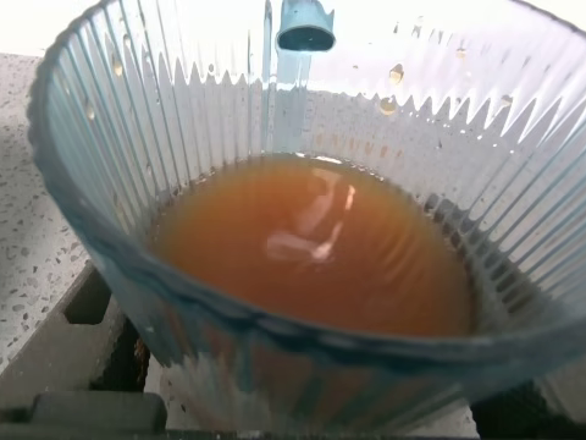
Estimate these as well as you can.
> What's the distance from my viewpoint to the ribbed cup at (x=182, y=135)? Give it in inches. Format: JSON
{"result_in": 4.5}
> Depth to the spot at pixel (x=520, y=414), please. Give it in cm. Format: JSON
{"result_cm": 7.0}
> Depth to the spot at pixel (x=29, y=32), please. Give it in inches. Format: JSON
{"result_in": 9.3}
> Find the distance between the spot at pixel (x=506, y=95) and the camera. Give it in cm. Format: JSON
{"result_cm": 10.8}
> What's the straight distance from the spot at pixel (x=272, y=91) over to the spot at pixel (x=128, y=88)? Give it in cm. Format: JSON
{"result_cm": 5.1}
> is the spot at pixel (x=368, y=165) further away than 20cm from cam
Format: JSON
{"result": false}
